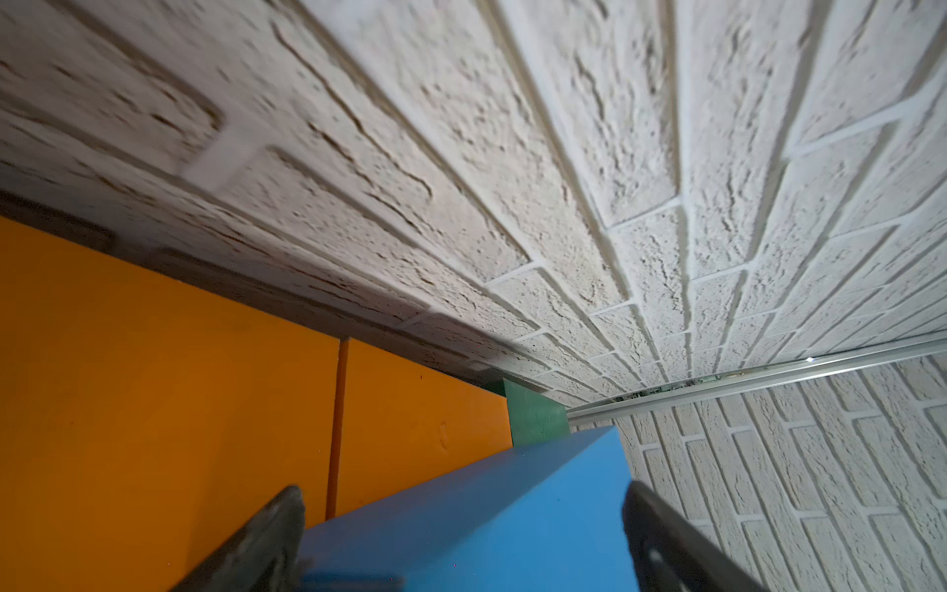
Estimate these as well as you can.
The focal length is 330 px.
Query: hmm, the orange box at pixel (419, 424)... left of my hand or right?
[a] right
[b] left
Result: b
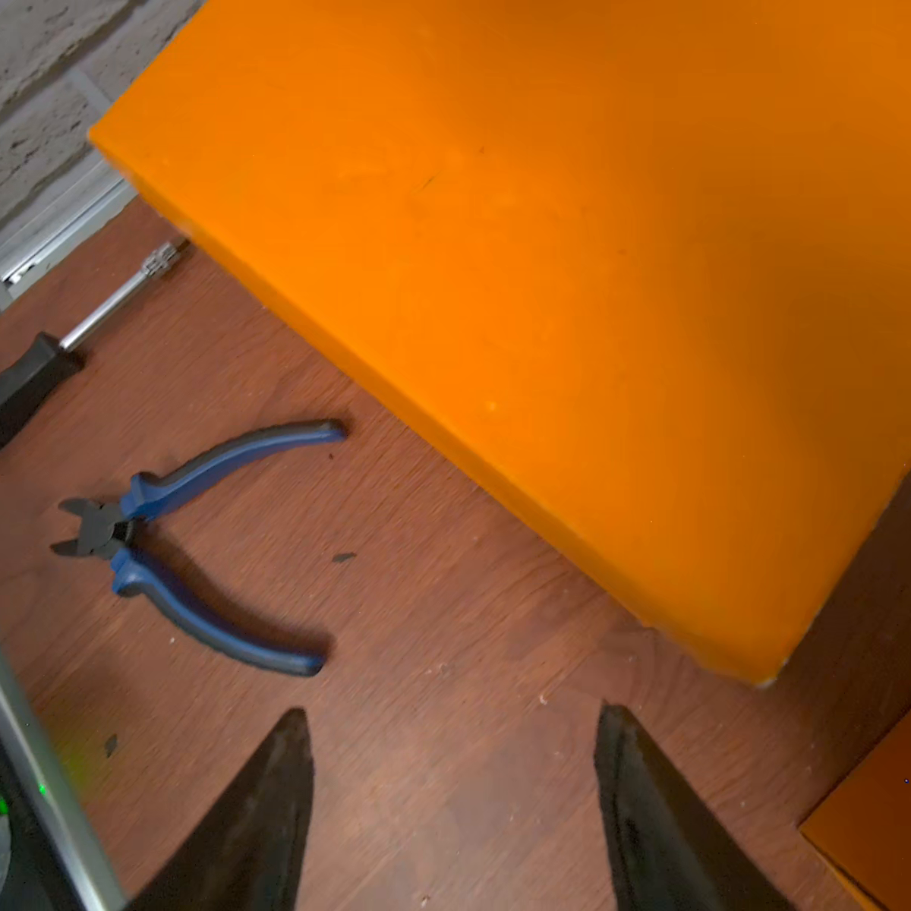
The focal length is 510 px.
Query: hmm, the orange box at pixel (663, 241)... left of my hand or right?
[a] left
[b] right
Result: b
